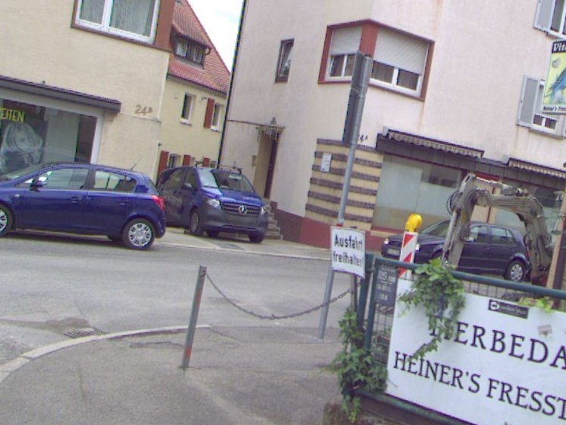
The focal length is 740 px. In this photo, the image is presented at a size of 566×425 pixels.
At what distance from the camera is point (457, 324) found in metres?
3.67

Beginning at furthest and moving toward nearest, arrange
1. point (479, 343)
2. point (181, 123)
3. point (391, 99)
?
point (181, 123)
point (391, 99)
point (479, 343)

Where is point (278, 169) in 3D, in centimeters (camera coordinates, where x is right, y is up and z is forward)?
(-11, 129, 2376)

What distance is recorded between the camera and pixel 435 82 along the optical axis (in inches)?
830

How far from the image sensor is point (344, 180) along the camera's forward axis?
20250 mm

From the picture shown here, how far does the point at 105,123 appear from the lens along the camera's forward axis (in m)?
17.4

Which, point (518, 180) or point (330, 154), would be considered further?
point (518, 180)

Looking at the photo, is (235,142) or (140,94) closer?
(140,94)

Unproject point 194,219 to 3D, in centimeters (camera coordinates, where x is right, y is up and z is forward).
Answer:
(-222, -18, 1934)

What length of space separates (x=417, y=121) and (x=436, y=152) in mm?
1060

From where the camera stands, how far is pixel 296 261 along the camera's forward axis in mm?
17475

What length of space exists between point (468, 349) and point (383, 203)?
17.7m

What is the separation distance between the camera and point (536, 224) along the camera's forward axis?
11777 mm

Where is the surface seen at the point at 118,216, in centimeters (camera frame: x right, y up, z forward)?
(-300, -8, 1409)

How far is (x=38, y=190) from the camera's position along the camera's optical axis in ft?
44.2

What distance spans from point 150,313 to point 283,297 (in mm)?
2797

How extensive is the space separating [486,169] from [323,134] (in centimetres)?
514

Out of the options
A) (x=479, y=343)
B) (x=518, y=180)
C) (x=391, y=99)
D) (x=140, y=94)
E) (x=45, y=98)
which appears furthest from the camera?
(x=518, y=180)

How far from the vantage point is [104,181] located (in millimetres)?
17491

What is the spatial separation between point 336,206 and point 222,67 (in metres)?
20.7

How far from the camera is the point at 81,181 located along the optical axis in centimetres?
1487

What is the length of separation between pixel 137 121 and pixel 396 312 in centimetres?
1449

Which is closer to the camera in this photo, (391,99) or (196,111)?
(391,99)
